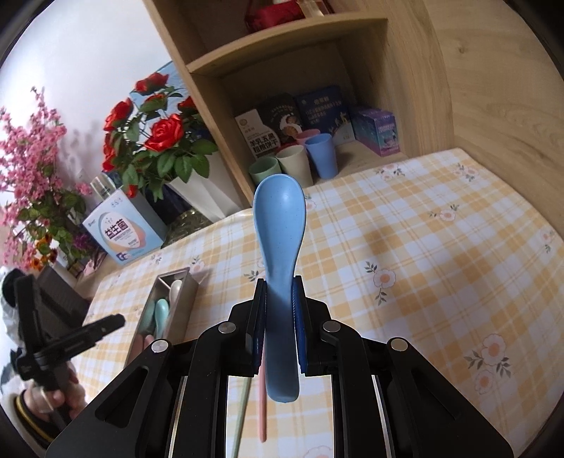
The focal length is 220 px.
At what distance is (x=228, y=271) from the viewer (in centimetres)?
38.4

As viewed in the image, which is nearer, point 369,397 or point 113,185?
point 369,397

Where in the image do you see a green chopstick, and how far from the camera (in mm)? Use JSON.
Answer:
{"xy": [241, 405], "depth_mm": 194}

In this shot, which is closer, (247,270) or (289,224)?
(289,224)

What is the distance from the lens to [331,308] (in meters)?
0.256

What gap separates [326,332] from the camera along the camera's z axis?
0.075 metres

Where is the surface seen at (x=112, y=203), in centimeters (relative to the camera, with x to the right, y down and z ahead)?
(-50.8, -9.6, 52.4)

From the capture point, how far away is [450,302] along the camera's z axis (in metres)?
0.186

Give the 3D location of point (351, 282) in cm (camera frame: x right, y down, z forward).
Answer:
(9.7, 6.3, 27.1)

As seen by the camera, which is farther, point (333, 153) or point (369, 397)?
point (333, 153)

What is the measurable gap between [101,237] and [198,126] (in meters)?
0.559

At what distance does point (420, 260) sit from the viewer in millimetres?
248

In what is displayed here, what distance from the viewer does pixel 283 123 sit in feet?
1.824

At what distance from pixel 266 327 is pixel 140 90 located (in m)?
0.506

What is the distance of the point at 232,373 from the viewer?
65 millimetres

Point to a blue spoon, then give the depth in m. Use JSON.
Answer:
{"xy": [280, 226], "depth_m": 0.138}

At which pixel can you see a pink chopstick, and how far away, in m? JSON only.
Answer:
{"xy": [262, 405], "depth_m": 0.188}

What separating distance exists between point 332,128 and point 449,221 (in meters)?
0.495

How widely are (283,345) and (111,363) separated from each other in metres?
0.467

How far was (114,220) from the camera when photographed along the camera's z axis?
562 millimetres

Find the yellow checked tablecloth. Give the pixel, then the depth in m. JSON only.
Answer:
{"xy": [423, 247], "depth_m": 0.258}
